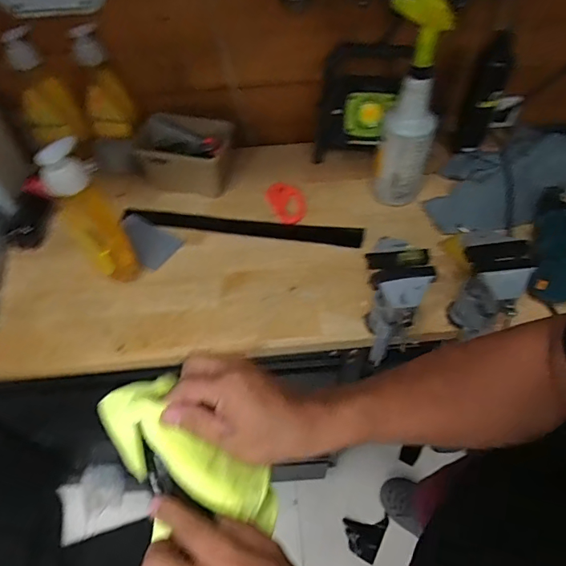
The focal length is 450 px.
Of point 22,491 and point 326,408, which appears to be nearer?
point 326,408

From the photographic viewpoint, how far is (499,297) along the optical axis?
534 millimetres

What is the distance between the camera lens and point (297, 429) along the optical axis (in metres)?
0.34

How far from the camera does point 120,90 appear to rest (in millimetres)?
816

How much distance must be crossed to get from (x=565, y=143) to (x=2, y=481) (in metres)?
1.51

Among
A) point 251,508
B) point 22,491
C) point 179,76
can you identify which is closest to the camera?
point 251,508

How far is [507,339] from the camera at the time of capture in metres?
0.37

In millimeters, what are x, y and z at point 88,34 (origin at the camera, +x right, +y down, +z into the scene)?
(-322, -411, 745)

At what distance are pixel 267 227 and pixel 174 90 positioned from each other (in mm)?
332

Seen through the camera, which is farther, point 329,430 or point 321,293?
point 321,293

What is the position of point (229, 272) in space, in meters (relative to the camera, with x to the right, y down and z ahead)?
(-0.085, -0.016, 0.717)

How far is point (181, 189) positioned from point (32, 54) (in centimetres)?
31.9

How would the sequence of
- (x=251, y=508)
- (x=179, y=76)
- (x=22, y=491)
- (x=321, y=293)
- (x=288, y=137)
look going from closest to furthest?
(x=251, y=508) < (x=321, y=293) < (x=179, y=76) < (x=288, y=137) < (x=22, y=491)

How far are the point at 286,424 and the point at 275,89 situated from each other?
67.2 centimetres

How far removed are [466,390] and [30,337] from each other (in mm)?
589

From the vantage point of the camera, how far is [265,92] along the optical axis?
2.736 ft

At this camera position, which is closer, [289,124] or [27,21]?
[27,21]

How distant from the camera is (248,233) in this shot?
0.77m

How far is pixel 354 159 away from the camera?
82.7 cm

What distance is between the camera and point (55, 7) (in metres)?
0.71

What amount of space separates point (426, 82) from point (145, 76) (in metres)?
0.50

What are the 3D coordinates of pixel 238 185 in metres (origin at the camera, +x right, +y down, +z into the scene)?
(-0.079, -0.173, 0.796)

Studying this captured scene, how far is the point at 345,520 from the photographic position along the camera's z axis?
121.8cm
